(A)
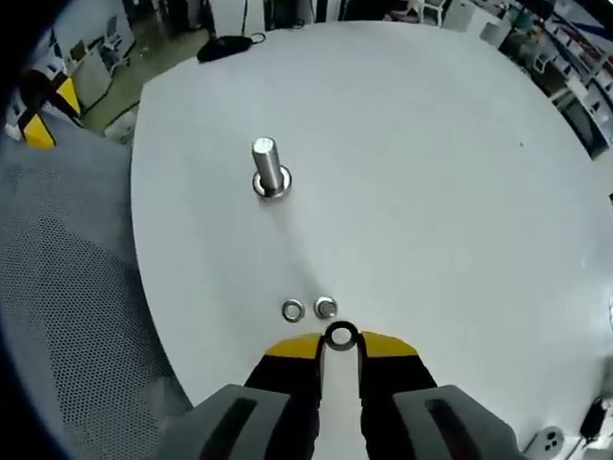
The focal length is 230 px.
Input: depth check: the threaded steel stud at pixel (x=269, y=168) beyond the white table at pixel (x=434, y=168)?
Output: no
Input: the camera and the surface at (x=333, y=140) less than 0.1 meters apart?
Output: no
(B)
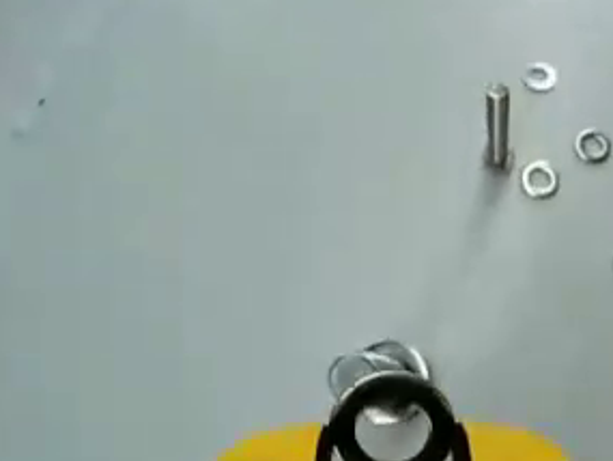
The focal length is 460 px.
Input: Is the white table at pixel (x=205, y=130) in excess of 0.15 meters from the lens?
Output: yes
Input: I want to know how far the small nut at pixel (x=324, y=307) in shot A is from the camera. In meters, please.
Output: It's about 0.181 meters away.
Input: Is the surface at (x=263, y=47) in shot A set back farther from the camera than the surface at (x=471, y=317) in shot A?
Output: yes
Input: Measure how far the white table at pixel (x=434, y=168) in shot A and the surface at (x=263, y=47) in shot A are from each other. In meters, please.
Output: They're about 0.375 meters apart.
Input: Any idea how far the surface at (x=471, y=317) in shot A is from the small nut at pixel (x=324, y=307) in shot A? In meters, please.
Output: It comes to 0.148 meters.
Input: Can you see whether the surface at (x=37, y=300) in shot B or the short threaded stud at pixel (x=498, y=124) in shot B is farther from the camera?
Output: It would be the surface at (x=37, y=300) in shot B.
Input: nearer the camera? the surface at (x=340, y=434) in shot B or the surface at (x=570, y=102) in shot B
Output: The surface at (x=340, y=434) in shot B is closer.
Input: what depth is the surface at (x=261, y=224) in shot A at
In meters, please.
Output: Looks like 0.207 meters.
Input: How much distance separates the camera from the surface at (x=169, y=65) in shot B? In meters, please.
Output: 0.330 meters.
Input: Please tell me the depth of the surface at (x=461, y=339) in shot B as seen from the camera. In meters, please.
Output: That's 0.189 meters.
